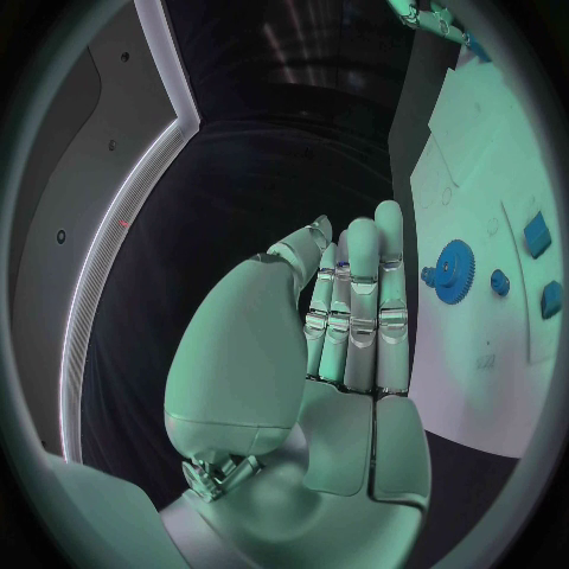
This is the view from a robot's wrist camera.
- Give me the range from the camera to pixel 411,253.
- I'd estimate 9.9 inches.
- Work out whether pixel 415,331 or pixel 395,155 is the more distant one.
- Pixel 395,155.
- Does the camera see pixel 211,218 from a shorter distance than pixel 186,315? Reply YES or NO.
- NO
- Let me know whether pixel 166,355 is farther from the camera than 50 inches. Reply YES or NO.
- NO
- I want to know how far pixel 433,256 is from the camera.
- About 7.1 inches.
